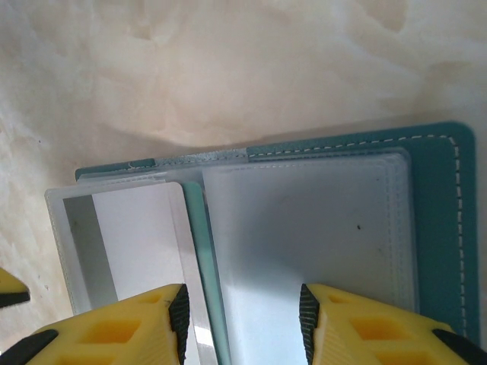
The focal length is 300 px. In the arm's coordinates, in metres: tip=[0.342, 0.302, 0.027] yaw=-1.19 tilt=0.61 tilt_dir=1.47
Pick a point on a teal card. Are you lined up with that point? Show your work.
Teal card: pixel (199, 251)
Where the gripper would land if it went straight down: (258, 287)
Error right in the image ≈ -0.022 m
Error up in the image ≈ 0.009 m
Image right, in the arm's axes = (cos(yaw), sin(yaw)) = (cos(-1.19), sin(-1.19)) = (0.372, -0.928)
Image up, in the arm's axes = (-sin(yaw), cos(yaw)) = (0.928, 0.372)
Move = error right × image right + error up × image up = -0.022 × (0.372, -0.928) + 0.009 × (0.928, 0.372) = (0.000, 0.024) m
New position = tip + move = (0.342, 0.302) + (0.000, 0.024) = (0.342, 0.326) m
Distance to move = √(0.000² + 0.024²) = 0.024 m
Lined up (within 0.02 m)? 0.024 ≥ 0.02, so no
